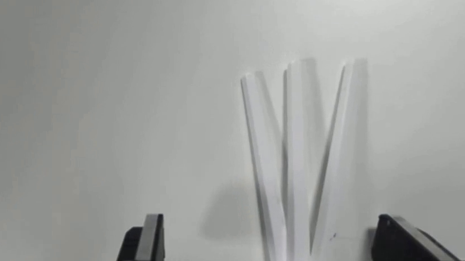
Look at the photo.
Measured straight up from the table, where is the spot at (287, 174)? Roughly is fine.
Its height is 0 millimetres.
